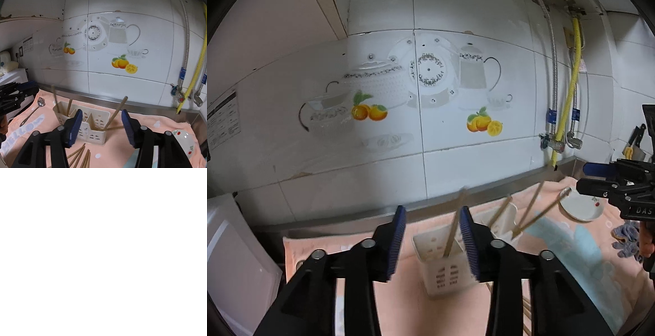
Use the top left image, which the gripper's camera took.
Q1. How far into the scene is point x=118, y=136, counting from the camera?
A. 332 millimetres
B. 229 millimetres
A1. A.

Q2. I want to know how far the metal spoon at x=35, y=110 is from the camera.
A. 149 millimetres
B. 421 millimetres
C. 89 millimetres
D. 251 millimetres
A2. B.

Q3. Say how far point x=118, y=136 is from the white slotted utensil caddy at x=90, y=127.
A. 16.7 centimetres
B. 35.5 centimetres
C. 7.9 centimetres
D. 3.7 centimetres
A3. A.

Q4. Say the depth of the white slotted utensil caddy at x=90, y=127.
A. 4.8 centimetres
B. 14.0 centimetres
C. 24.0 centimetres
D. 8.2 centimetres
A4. C.

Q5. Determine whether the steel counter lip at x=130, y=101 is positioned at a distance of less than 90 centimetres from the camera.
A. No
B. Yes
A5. B.

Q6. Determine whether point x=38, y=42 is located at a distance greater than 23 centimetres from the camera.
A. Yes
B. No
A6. A.

